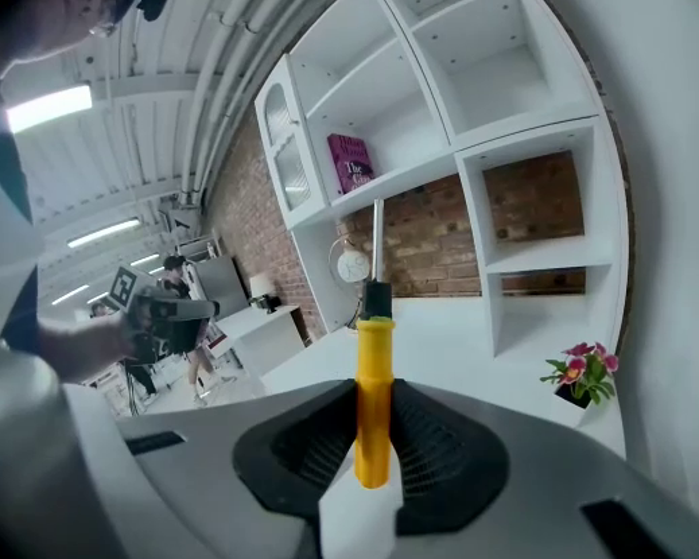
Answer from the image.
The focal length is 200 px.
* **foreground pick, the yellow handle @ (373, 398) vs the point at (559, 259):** the yellow handle @ (373, 398)
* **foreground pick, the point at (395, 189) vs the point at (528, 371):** the point at (528, 371)
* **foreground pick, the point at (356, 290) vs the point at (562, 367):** the point at (562, 367)
